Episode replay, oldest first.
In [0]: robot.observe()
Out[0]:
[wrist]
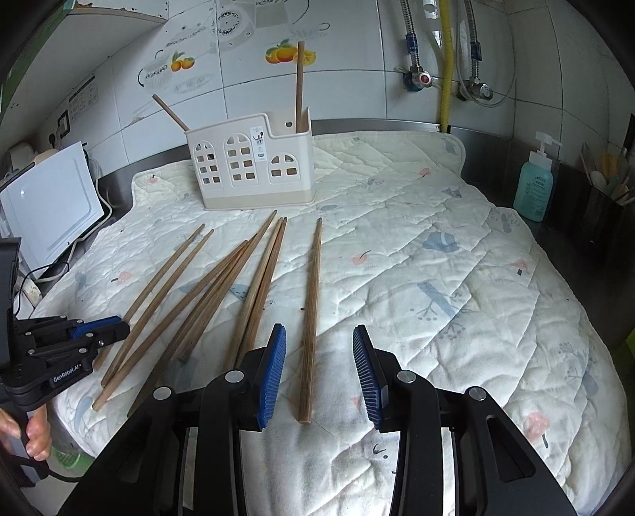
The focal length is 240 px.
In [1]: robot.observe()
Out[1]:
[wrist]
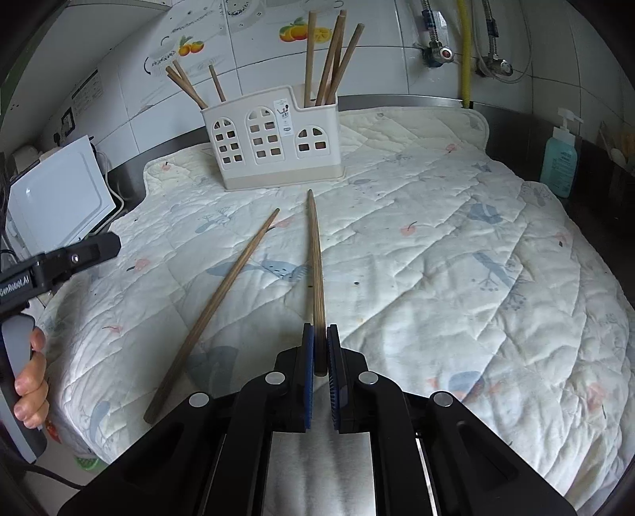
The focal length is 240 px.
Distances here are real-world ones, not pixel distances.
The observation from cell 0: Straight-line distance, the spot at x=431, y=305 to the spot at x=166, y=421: 0.186 m.
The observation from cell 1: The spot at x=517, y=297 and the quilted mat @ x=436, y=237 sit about 0.088 m from each other.
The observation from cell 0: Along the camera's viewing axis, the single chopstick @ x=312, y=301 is 0.193 m out.
